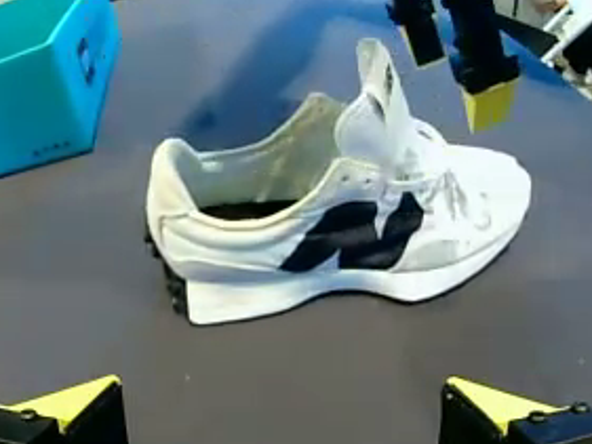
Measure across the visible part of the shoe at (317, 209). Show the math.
Physical size ~ 22.1 cm
Endpoints: (168, 285), (447, 144)
Size in pixels = sqrt((447 - 168)**2 + (285 - 144)**2) = 313 px
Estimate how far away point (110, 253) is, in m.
0.362
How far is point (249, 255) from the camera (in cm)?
26.8
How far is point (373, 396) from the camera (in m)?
0.260
